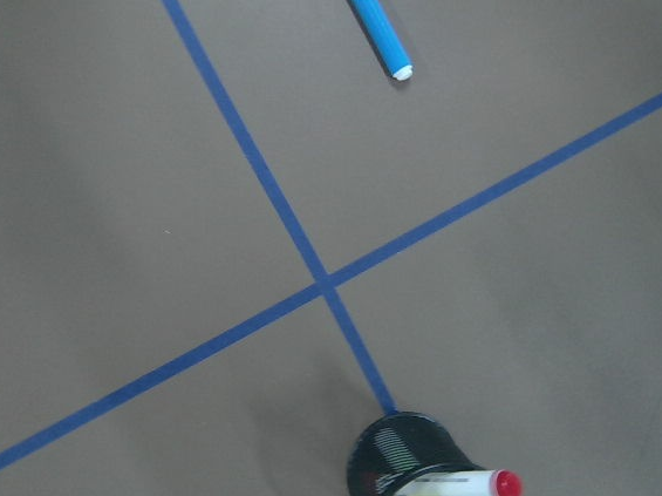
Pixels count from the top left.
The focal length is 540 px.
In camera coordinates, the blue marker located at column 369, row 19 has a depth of 14.4 inches.
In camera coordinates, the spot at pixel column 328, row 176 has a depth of 14.7 inches.
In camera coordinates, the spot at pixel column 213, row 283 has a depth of 14.6 inches.
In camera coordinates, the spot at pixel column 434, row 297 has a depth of 15.2 inches.
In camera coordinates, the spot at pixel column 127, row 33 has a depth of 14.0 inches.
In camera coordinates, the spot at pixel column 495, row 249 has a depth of 15.3 inches.
